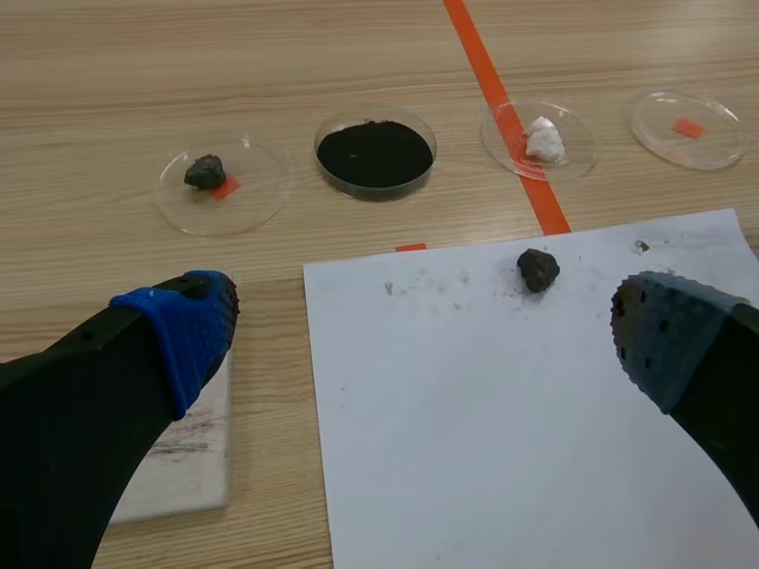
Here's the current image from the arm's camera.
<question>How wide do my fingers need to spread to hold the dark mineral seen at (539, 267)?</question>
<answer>0.022 m</answer>
